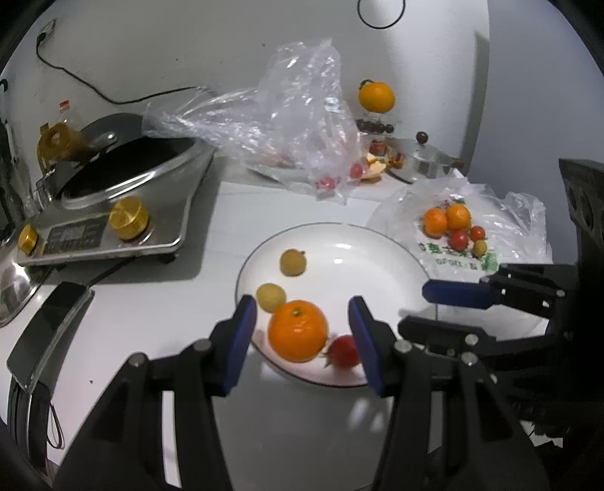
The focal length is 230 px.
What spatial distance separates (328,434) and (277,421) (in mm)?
38

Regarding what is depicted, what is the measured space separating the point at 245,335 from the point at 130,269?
0.768ft

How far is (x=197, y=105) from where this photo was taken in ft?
1.20

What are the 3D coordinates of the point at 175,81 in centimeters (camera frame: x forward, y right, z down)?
(42.0, -32.0, -41.7)

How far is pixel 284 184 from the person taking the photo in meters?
0.39

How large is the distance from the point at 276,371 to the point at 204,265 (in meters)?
0.15

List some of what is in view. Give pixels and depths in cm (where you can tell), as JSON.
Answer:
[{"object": "orange", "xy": [376, 96], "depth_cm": 46.8}, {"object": "white plate", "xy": [378, 272], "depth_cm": 23.4}, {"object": "induction cooker", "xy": [125, 212], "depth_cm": 16.4}, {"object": "crumpled clear bag", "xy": [298, 125]}, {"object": "steel lidded pot", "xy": [427, 159], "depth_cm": 42.4}, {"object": "mandarin", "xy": [297, 331], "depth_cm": 14.4}]

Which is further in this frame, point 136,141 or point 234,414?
point 136,141

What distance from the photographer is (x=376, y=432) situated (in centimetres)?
11.9

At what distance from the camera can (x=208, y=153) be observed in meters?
0.32

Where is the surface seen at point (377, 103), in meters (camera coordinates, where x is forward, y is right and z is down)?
(0.479, 0.194, -0.352)

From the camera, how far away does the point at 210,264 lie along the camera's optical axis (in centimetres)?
24.9

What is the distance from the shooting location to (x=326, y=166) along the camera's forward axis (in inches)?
14.06

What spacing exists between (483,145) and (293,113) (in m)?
0.62

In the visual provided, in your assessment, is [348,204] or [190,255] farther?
[348,204]

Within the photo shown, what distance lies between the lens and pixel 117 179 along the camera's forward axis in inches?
8.99

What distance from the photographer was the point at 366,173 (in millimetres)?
403

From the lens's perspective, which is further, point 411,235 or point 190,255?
point 411,235
